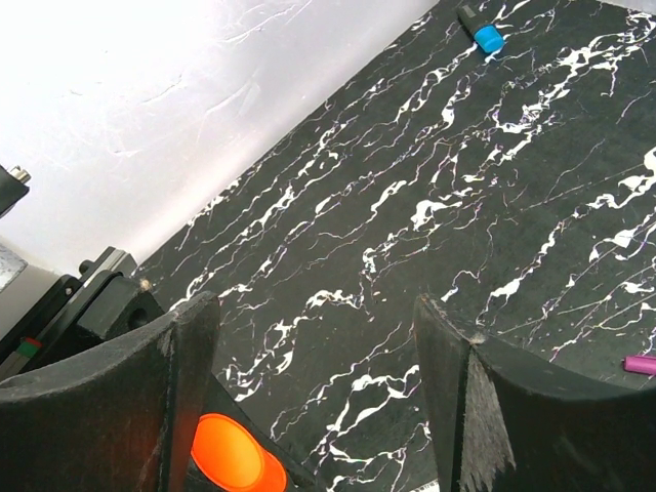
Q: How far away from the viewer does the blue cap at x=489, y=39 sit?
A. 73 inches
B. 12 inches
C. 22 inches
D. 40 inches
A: C
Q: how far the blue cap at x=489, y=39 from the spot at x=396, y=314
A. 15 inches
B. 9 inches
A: A
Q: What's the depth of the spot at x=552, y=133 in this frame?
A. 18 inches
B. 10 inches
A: A
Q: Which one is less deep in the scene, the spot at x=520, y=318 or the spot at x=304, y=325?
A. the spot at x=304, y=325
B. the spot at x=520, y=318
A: B
